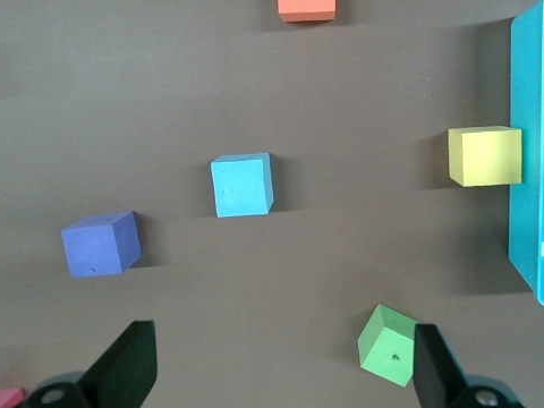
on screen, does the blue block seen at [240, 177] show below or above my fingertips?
Above.
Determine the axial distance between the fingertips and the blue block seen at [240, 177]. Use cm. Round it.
33 centimeters.
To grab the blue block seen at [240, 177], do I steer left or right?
Left.
